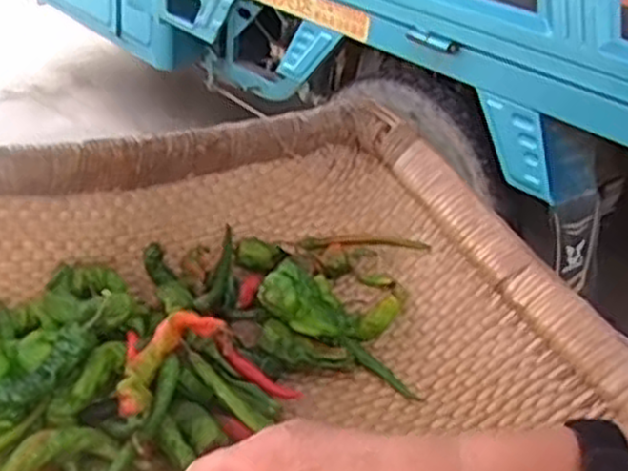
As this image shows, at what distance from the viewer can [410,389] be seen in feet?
1.980

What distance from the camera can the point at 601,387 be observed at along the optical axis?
1.785ft

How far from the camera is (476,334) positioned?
610 millimetres

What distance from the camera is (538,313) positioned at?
58.7 centimetres

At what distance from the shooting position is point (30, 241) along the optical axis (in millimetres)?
607

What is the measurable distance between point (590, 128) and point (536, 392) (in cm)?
55.7

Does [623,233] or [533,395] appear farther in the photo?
[623,233]

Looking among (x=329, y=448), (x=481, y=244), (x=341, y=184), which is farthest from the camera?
(x=341, y=184)

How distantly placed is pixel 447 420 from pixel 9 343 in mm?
320

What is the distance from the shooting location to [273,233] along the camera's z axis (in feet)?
2.351

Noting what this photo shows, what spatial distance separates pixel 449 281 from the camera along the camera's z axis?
63.7 cm

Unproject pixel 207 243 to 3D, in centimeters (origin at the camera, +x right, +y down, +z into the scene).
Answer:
(-9.7, 0.7, 69.0)

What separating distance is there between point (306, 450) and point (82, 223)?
352 millimetres

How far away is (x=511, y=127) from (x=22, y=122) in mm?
1397

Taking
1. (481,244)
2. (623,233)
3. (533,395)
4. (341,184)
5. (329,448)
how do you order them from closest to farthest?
(329,448), (533,395), (481,244), (341,184), (623,233)

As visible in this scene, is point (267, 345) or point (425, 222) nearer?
point (267, 345)

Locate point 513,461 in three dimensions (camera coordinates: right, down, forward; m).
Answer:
(0.084, 0.095, 0.327)

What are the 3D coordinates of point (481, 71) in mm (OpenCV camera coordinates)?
(242, -238, 1105)

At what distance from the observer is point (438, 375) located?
60.5cm

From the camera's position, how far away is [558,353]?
571 millimetres

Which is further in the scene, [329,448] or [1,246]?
[1,246]

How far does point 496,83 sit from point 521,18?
95mm

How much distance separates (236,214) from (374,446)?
0.392 metres
